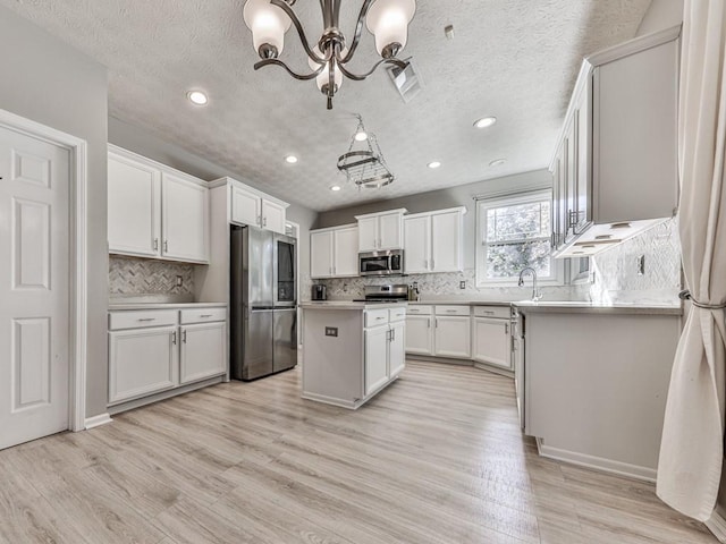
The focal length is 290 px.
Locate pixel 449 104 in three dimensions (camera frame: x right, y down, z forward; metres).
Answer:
(0.79, -1.52, 2.60)

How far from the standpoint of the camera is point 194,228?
325cm

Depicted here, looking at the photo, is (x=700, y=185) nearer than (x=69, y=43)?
Yes

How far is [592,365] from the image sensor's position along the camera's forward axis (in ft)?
5.27

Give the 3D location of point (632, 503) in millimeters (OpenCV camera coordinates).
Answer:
(1244, 1071, 1323)

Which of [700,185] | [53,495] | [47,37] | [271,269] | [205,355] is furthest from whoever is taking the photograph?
[271,269]

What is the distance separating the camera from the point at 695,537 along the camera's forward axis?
1144mm

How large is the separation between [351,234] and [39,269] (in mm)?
4009

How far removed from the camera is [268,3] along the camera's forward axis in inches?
53.4

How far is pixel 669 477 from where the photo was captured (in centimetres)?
119

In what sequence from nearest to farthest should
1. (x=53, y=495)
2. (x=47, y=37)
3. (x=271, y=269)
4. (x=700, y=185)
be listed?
(x=700, y=185) → (x=53, y=495) → (x=47, y=37) → (x=271, y=269)

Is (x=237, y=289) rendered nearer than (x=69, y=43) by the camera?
No

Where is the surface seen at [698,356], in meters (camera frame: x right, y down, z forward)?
(1.37, 0.34, 1.17)

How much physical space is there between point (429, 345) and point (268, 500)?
318 cm

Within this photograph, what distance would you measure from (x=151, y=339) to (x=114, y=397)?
49 centimetres

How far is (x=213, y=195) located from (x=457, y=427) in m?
3.45

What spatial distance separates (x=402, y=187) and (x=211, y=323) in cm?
340

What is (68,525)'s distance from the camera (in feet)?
3.89

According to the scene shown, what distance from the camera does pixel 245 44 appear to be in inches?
77.9

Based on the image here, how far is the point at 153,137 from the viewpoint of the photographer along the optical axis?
3.13 m

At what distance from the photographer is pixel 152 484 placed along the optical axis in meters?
1.44

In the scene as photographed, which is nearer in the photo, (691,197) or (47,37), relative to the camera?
(691,197)

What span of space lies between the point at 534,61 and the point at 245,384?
154 inches
